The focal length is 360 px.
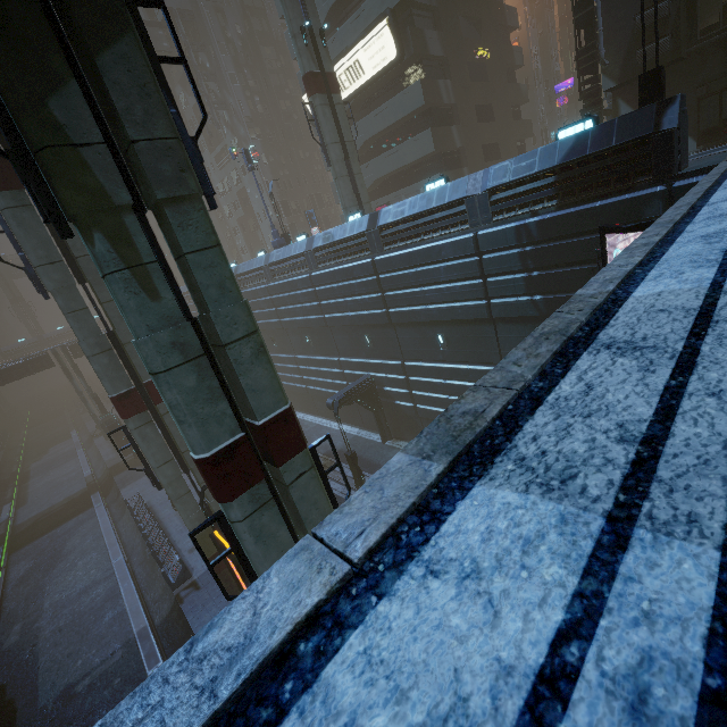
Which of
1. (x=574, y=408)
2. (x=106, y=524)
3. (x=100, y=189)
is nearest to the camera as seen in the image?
(x=574, y=408)

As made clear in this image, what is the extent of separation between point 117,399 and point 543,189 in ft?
59.6

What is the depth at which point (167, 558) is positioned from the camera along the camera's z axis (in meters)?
19.7

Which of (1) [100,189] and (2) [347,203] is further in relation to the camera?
(2) [347,203]

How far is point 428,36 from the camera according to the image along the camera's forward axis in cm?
2512

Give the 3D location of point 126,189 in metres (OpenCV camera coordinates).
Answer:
(-3.82, -2.81, 5.86)

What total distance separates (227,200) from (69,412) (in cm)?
5169

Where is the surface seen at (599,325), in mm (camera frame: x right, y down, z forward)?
(1630, -263, 2514)

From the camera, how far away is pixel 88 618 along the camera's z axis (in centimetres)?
1956

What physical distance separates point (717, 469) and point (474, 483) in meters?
0.76

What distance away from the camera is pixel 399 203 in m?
17.6

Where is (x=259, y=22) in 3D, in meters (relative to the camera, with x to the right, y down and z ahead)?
(-12.91, -42.40, 45.16)

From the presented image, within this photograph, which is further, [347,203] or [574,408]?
[347,203]

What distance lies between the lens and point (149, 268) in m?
6.16

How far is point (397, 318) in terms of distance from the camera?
19.6m

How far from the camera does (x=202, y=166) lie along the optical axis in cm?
692

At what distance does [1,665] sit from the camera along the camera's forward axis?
1839cm

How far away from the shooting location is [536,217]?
12.7m

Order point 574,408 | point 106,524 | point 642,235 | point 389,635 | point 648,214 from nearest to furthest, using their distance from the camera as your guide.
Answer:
point 389,635, point 574,408, point 642,235, point 648,214, point 106,524

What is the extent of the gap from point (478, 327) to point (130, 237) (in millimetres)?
13921

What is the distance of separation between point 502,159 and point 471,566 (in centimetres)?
3864

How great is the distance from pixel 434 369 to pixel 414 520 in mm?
18291
